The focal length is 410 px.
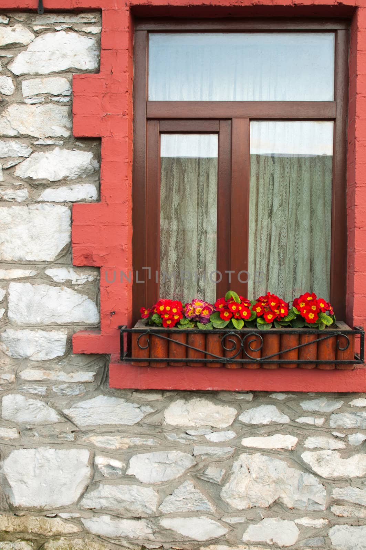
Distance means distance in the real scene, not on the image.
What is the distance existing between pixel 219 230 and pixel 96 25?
4.54ft

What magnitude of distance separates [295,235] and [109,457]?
68.7 inches

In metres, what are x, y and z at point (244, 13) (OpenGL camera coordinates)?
(0.36, 1.54, -2.44)

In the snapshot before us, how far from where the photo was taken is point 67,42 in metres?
2.40

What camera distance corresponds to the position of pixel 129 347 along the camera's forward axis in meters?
2.42

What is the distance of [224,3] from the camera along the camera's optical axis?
7.76 ft

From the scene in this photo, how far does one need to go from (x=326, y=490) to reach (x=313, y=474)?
0.38 feet

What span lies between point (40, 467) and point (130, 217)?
1.57 metres

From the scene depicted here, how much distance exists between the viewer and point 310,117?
251 centimetres

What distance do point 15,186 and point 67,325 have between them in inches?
34.3

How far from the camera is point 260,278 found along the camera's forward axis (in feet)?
8.54

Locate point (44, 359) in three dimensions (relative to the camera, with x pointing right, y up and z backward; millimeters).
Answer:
(-820, -500, -2443)

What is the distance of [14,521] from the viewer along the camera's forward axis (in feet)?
7.98

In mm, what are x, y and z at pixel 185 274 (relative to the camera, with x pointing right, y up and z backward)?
(13, 5, -2613)

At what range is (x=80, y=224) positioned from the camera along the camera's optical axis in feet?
7.79

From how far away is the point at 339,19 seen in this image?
2.47m

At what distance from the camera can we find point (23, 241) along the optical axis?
2.44 metres

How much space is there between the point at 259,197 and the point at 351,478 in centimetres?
173
